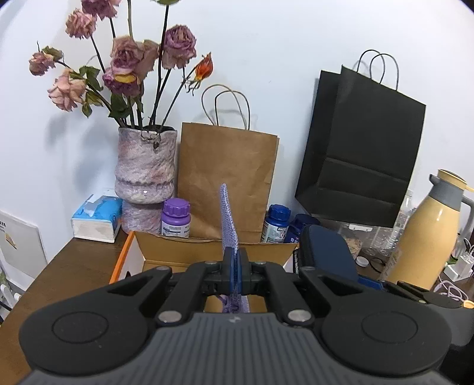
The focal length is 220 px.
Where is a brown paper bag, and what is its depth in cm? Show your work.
Pixel: (216, 155)
Edges: (179, 167), (272, 177)
Apparent span = √((272 − 179)² + (177 − 167)²) = 94 px
Physical span ≈ 20.3 cm
Distance from the camera = focal length × physical span ÷ apparent span = 220 × 20.3 ÷ 94 = 47.5 cm
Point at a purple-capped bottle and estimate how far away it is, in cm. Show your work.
Pixel: (175, 215)
Edges: (161, 216), (190, 218)
Apparent span = √((190 − 161)² + (218 − 216)²) = 29 px
Physical span ≈ 5.9 cm
Distance from the camera = focal length × physical span ÷ apparent span = 220 × 5.9 ÷ 29 = 44.8 cm
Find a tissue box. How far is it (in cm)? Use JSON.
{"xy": [96, 221], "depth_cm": 38.7}
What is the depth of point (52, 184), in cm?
51.4
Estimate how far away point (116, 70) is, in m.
0.24
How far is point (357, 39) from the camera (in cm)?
39.5
